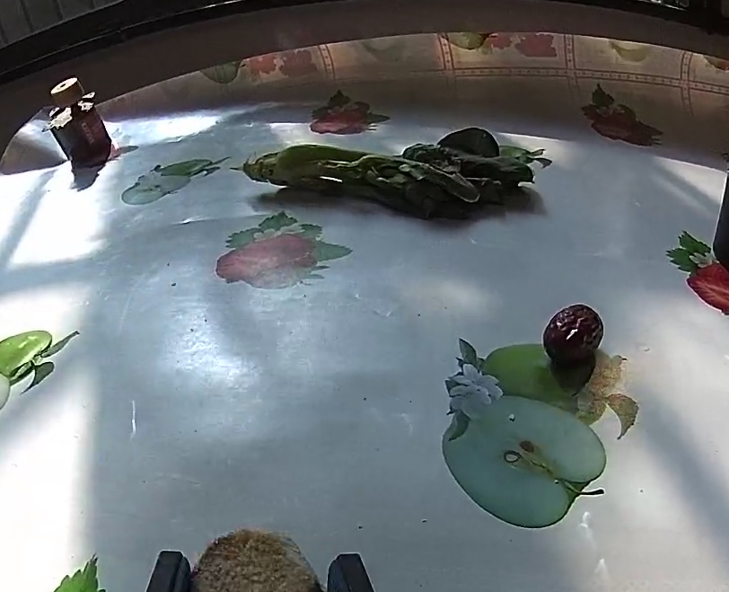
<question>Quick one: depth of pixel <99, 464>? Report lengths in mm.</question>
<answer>It's 187 mm away.</answer>
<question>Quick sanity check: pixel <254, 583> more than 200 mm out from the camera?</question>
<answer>nope</answer>
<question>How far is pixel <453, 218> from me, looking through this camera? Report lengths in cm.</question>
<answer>About 32.7 cm from the camera.</answer>
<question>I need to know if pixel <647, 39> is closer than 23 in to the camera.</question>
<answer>nope</answer>
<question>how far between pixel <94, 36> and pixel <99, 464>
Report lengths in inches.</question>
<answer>approx 52.2 in</answer>
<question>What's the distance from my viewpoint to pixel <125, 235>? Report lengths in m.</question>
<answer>It's about 0.360 m away.</answer>
